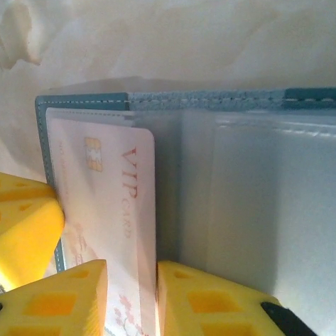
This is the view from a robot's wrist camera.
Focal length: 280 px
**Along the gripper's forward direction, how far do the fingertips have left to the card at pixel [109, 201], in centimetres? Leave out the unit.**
1.0

